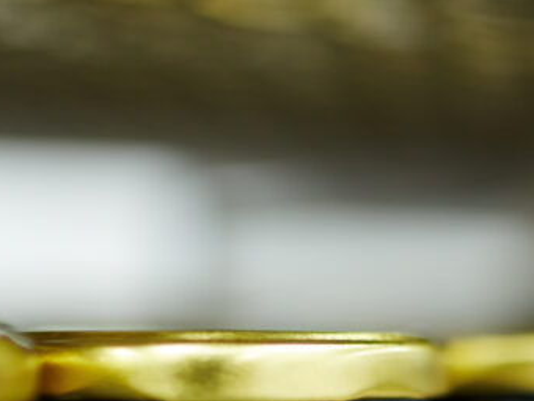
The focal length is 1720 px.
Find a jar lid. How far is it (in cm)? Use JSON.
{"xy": [237, 368], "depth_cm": 28.3}
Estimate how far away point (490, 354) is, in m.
0.363
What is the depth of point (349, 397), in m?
0.292
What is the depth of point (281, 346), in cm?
28.7
